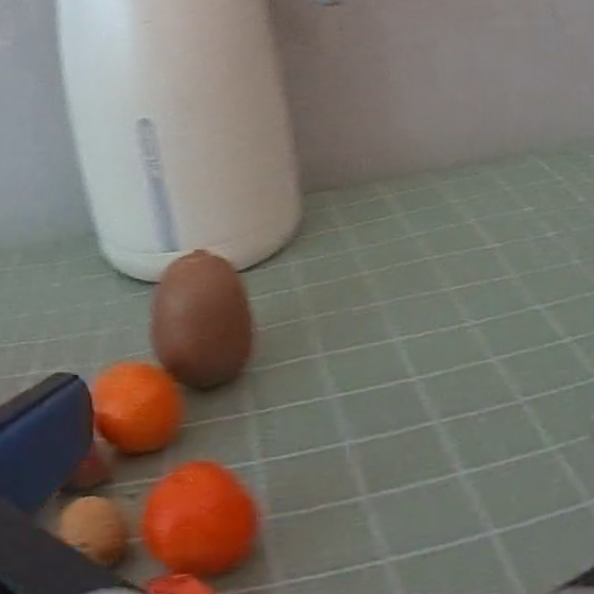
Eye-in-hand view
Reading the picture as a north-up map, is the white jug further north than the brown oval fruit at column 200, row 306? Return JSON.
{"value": "yes"}

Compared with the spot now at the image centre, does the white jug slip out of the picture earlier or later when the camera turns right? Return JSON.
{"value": "earlier"}

